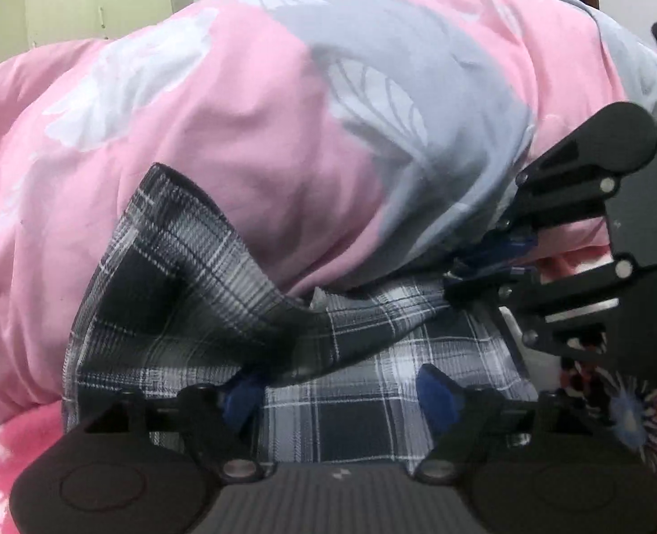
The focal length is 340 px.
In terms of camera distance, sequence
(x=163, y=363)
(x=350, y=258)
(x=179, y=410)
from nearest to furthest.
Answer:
(x=179, y=410), (x=163, y=363), (x=350, y=258)

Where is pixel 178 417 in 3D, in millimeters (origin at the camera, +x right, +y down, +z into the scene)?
(-40, 39, 77)

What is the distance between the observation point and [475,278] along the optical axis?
5.38 inches

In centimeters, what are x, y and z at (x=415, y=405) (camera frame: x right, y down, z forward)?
(3.2, 5.1, 11.6)

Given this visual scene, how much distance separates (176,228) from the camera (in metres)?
0.08

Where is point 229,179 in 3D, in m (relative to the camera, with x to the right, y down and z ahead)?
(-0.032, -0.028, 0.104)

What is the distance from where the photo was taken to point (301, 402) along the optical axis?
11.7 cm

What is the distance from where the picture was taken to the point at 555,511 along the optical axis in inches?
1.48

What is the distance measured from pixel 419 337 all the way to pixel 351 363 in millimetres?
33

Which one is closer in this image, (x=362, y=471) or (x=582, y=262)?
(x=362, y=471)

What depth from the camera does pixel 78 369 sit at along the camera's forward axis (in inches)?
3.24

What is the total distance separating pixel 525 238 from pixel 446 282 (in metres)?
0.04

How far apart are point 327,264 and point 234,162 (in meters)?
0.05

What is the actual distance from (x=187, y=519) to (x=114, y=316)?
6.4 centimetres

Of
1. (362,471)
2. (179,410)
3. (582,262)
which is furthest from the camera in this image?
(582,262)

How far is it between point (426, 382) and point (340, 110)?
10.2 centimetres

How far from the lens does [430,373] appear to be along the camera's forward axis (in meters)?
0.12

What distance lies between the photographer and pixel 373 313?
136 millimetres

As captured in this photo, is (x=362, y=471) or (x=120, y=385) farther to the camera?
(x=120, y=385)

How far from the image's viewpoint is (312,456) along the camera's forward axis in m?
0.10

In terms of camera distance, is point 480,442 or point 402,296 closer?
point 480,442

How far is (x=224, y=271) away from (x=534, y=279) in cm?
9.4

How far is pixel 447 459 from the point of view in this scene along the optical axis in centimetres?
6.0
